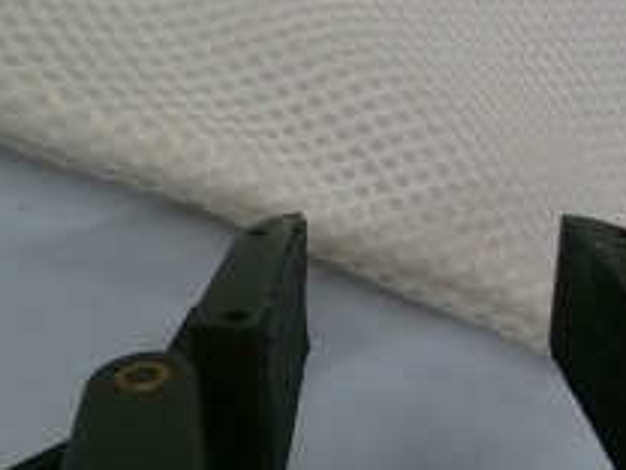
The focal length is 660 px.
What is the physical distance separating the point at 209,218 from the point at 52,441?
45 millimetres

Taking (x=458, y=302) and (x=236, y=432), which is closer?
(x=236, y=432)

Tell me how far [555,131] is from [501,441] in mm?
78

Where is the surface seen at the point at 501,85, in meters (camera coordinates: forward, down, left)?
(0.160, -0.037, -0.047)

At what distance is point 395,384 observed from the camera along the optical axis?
127 mm

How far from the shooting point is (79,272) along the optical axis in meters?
0.120

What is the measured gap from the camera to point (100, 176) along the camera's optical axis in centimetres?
12.6

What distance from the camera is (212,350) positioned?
0.243ft

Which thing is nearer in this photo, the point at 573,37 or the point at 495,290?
the point at 495,290

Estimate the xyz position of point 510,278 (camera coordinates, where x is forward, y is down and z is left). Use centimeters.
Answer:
(12.6, 0.9, -3.9)

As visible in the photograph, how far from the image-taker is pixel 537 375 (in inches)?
5.18

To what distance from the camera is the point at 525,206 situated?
13.8cm

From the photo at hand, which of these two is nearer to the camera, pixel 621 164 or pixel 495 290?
pixel 495 290

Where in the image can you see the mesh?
(570, 79)

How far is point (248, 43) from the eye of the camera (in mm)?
135

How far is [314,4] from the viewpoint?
0.484 feet

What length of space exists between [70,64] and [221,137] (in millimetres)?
27
